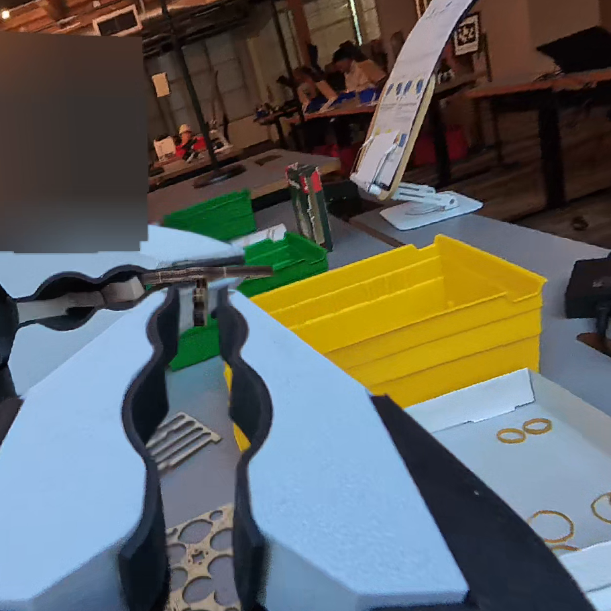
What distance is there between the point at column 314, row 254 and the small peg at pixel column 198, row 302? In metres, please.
About 0.709m
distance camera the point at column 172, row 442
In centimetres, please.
About 59.0cm
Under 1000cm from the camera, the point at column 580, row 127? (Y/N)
Y
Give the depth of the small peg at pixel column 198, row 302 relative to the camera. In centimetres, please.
About 16.7cm
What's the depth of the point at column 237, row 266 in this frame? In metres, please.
About 0.173m
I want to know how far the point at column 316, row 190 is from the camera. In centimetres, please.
About 113.5cm
